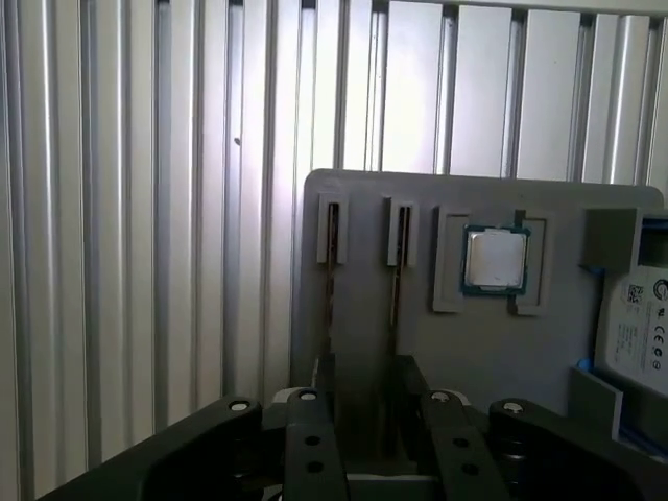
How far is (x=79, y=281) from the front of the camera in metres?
0.235

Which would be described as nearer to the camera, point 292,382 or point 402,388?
point 402,388

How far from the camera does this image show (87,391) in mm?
241

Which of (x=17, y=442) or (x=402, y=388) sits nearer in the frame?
(x=402, y=388)

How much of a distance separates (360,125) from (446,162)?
5.3cm

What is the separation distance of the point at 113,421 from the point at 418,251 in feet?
0.673

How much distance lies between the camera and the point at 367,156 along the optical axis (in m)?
0.232

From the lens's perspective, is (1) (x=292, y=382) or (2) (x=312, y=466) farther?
(1) (x=292, y=382)

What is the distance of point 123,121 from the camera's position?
0.747 feet

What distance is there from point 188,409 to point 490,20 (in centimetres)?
28.2

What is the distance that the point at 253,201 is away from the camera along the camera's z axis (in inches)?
9.19

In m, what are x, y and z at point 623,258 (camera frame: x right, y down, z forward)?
(0.143, 0.001, 0.202)

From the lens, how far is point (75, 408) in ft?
0.793

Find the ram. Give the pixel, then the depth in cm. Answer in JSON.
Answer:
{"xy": [397, 262], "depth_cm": 21.7}

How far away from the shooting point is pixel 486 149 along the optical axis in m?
0.234

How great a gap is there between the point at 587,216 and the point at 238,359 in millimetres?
215

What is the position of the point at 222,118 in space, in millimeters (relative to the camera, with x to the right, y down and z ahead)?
(-62, -76, 229)

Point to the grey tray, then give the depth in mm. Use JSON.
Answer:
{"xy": [471, 356], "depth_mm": 238}

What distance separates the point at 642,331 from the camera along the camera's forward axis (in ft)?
0.666
